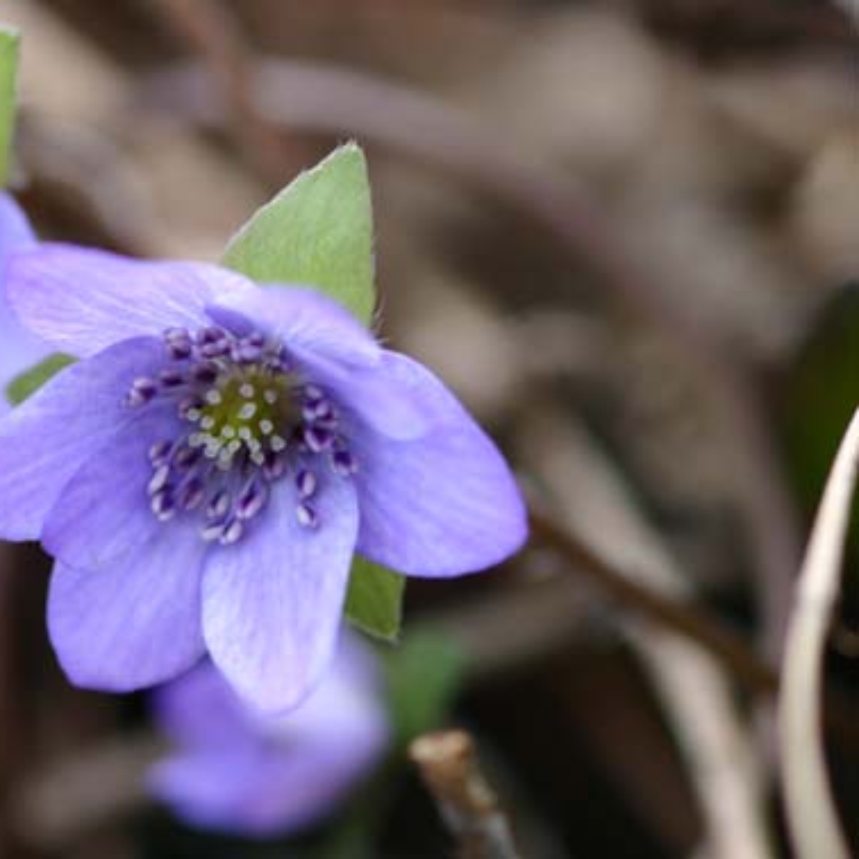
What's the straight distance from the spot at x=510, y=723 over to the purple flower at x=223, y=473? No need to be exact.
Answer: around 5 cm
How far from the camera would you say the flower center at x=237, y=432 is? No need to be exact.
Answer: around 12 cm
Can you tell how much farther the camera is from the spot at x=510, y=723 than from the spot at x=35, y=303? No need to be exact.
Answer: around 6 cm
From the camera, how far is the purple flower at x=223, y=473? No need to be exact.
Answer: around 12 cm
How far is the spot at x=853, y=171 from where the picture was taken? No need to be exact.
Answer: around 18 cm
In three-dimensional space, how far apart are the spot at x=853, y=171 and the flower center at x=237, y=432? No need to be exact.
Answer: around 8 cm
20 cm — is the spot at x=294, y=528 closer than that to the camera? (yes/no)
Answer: yes
